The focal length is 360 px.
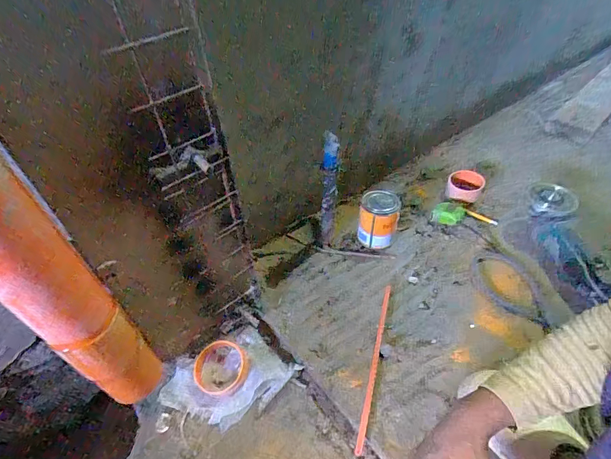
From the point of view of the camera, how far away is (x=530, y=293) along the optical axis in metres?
0.699

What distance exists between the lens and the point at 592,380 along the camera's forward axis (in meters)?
0.352

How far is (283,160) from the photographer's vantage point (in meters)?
0.689

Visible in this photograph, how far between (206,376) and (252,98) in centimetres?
48.2

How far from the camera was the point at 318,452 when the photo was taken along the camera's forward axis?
0.562 meters

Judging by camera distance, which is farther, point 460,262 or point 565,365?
point 460,262

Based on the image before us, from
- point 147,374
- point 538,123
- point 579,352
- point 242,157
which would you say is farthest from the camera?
point 538,123

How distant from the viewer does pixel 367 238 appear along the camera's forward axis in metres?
0.793

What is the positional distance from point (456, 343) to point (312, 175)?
41.4 centimetres

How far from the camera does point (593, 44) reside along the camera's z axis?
1.349 metres

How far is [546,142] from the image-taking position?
1.098 metres

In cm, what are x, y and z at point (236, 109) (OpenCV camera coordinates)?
(-11.5, -20.2, 60.2)

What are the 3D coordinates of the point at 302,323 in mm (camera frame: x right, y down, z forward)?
(-6, 182, 693)

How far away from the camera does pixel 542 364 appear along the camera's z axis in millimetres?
370

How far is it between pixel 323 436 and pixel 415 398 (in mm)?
161

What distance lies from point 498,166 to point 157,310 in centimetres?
100.2

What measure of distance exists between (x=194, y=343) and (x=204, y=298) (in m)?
0.084

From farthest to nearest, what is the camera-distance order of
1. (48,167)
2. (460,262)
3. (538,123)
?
1. (538,123)
2. (460,262)
3. (48,167)

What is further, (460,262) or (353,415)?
(460,262)

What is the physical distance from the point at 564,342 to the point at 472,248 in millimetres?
437

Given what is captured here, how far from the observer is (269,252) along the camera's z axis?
0.784m

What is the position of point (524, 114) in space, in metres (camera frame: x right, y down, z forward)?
(0.695, -0.365, 1.135)
